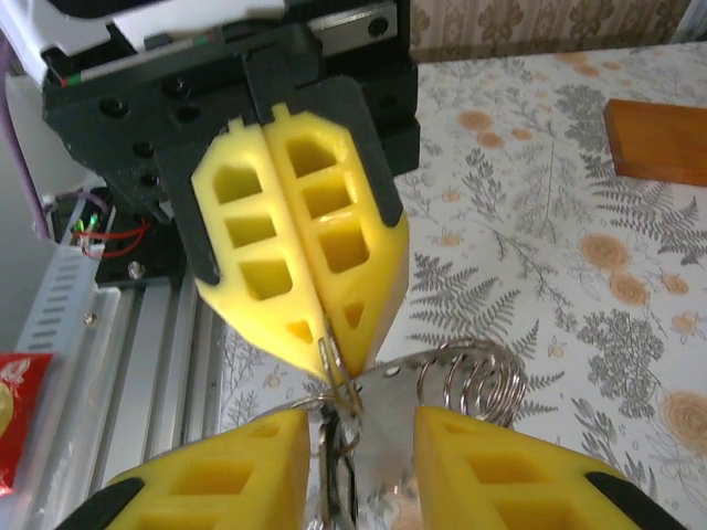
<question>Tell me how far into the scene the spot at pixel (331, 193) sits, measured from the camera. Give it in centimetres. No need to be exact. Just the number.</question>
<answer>10</answer>
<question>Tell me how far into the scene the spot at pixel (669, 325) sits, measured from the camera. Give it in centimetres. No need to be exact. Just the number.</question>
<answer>32</answer>
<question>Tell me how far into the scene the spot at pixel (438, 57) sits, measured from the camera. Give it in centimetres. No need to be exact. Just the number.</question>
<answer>67</answer>
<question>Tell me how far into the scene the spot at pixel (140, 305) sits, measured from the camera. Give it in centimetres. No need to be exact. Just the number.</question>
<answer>35</answer>
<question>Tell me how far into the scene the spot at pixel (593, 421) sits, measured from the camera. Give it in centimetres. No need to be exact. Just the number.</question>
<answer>28</answer>
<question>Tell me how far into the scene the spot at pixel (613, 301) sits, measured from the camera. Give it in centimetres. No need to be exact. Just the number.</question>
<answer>34</answer>
